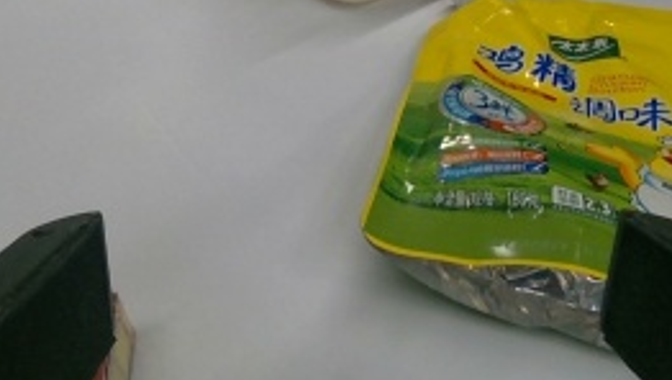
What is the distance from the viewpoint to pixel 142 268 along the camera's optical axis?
0.619 ft

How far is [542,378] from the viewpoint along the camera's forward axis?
0.17m

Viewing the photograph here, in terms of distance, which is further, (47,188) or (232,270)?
(47,188)

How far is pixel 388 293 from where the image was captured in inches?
7.38

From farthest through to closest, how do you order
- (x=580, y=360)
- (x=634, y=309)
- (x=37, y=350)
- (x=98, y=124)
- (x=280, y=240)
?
1. (x=98, y=124)
2. (x=280, y=240)
3. (x=580, y=360)
4. (x=634, y=309)
5. (x=37, y=350)

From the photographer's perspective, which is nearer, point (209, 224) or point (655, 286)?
point (655, 286)

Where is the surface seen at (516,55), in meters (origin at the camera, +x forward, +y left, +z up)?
(0.262, -0.082, 0.061)

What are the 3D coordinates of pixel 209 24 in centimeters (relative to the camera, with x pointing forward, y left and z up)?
(29.0, 6.7, 8.7)

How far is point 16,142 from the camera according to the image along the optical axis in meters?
0.23

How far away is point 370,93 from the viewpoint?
25.7 centimetres

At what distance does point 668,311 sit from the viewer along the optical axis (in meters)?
0.08

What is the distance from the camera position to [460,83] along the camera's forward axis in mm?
225

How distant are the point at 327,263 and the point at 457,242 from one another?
4.8cm

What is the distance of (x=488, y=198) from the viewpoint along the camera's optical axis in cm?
17.8

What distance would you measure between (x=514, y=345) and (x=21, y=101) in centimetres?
22.8

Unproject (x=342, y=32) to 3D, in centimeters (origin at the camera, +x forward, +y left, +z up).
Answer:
(29.0, -0.3, 8.1)

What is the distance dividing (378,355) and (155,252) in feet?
0.28

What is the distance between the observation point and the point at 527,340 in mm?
179

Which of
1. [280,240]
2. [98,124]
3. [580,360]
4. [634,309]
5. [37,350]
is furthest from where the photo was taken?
[98,124]

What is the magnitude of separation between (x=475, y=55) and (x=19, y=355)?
22.7 cm

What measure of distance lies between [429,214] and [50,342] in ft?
0.41

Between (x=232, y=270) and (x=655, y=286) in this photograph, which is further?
(x=232, y=270)

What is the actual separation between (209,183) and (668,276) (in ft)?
0.54
